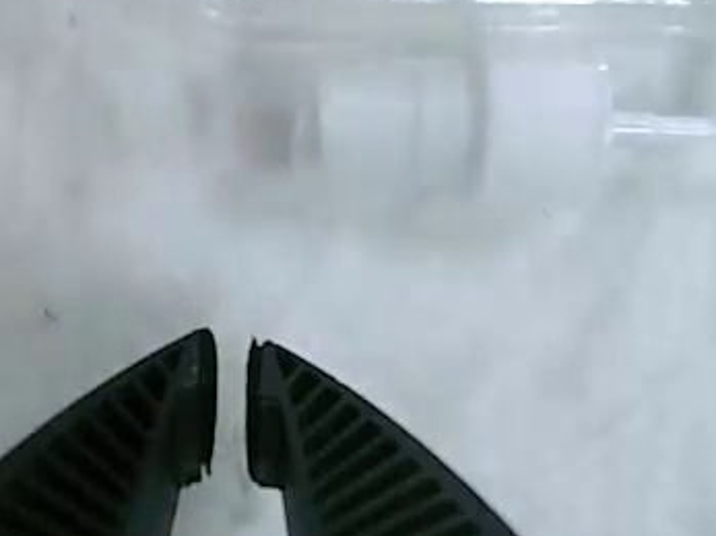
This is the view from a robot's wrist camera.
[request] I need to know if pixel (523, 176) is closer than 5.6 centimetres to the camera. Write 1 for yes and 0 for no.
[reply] 0
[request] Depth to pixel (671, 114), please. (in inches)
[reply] 6.1 inches
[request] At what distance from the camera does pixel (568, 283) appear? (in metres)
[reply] 0.151 metres
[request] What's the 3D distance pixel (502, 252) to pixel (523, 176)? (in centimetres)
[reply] 2.1 centimetres
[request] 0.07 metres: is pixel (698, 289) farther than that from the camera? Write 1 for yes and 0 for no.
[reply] 1
